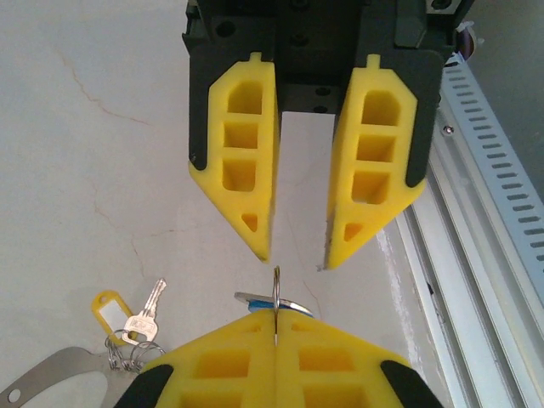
Can you tell me whether the slotted aluminium rail at (x=484, y=213) or pixel (x=500, y=342) is closer to the camera? Use a full sentence.
Answer: From the camera's viewpoint, the closer of the slotted aluminium rail at (x=484, y=213) and pixel (x=500, y=342) is pixel (x=500, y=342).
is pixel (x=144, y=65) further away than 190mm from cam
(Y/N)
Answer: Y
I'm checking: pixel (x=55, y=37) further than 180mm from the camera? (Y/N)
Answer: Y
